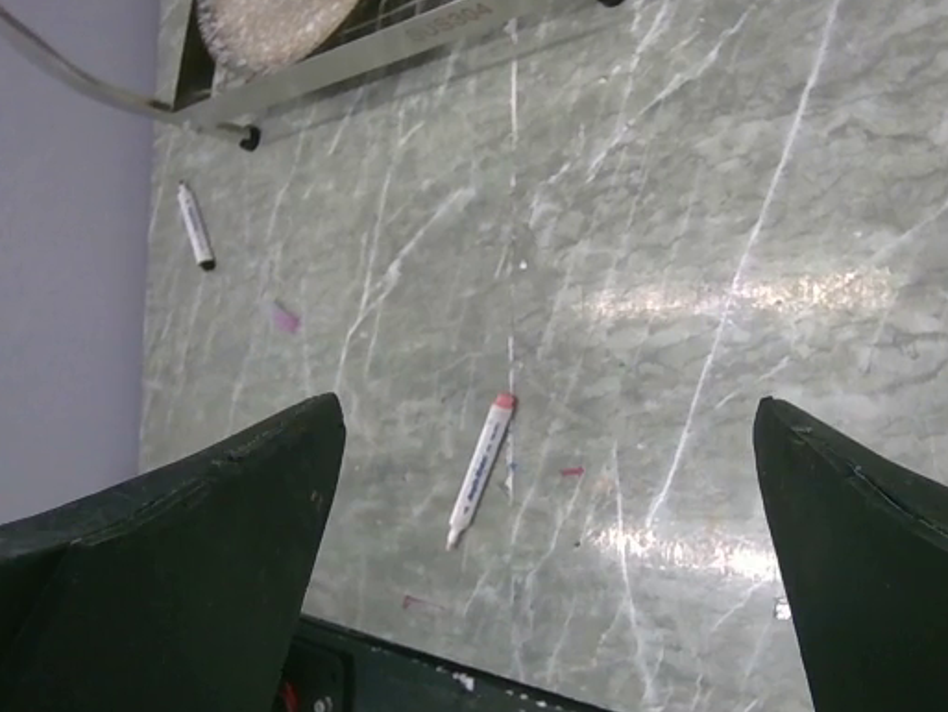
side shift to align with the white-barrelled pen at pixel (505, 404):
left: 1.4 inches
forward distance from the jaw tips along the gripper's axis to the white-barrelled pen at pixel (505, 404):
6.7 inches
